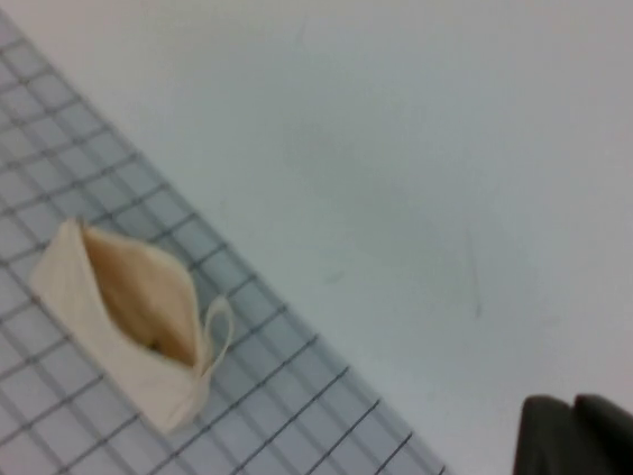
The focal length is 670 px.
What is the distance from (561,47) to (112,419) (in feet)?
1.488

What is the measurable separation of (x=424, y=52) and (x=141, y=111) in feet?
1.128

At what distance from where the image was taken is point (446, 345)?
60.8 centimetres

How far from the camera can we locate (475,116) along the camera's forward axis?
1.561 ft

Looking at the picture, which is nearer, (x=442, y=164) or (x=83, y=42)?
(x=442, y=164)

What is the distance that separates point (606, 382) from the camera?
525 mm

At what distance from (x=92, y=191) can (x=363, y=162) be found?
1.001 ft

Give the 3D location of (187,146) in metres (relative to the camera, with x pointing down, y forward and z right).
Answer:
(-0.093, 0.687, -0.131)

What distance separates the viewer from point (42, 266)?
589 mm

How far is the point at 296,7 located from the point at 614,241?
0.285 meters

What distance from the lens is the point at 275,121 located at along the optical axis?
0.598 metres

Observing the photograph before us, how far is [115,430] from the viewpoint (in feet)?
1.894

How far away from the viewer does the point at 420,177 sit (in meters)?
0.533

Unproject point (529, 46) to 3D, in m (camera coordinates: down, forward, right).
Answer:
(-0.118, 0.429, 0.131)

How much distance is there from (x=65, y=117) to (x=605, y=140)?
21.38 inches

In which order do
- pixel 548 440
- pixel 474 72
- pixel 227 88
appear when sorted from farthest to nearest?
pixel 227 88
pixel 474 72
pixel 548 440

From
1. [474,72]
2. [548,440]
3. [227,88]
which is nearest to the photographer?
[548,440]

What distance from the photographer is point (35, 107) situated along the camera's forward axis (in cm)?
71.6

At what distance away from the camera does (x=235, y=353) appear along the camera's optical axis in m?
0.679

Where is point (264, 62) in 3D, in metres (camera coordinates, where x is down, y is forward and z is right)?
(-0.147, 0.572, -0.044)

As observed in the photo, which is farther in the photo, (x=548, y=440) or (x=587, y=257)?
(x=587, y=257)

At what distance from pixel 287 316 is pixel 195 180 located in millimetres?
177
